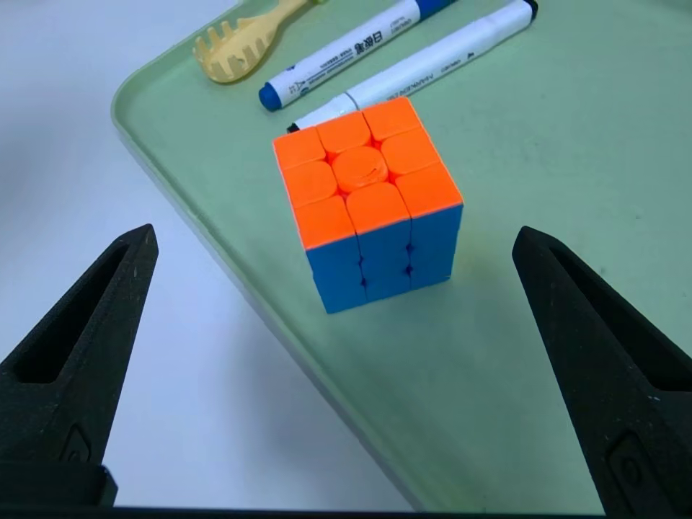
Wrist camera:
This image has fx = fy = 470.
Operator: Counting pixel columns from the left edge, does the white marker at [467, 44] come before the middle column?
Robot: No.
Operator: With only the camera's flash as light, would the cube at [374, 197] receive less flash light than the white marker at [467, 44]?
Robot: No.
